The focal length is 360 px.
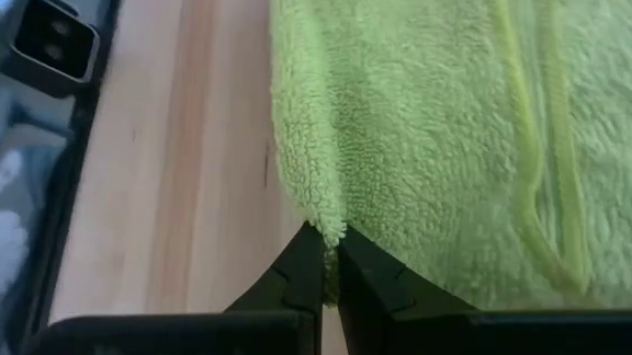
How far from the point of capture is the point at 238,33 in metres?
0.190

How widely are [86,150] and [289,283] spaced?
218 mm

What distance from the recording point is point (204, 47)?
201mm

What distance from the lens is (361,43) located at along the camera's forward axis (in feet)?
0.469

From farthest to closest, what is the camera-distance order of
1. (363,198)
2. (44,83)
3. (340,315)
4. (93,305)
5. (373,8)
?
(44,83) → (93,305) → (373,8) → (363,198) → (340,315)

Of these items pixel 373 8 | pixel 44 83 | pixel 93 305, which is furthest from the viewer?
pixel 44 83

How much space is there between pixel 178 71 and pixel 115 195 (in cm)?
8.0

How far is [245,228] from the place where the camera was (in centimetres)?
14.6

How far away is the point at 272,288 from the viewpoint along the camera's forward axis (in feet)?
0.216

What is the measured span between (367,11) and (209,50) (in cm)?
9.5

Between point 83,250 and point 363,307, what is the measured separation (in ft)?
0.611

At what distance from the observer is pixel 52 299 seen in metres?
0.192

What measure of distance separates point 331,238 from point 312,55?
7.5 centimetres

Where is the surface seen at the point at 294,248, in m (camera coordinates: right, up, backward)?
(-0.005, -0.017, -0.086)

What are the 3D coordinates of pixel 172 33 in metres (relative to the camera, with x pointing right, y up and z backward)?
(-0.091, 0.091, -0.222)

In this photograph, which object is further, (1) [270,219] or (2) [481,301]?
(1) [270,219]

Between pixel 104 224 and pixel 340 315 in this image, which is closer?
pixel 340 315

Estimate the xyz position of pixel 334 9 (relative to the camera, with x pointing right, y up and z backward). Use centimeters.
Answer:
(0.7, 7.0, -14.8)

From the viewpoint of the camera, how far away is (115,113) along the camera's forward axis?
223mm

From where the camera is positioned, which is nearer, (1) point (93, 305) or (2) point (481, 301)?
(2) point (481, 301)

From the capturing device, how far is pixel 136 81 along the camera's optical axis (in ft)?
0.735

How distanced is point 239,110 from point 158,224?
6.9 centimetres

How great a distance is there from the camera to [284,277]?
0.230 feet
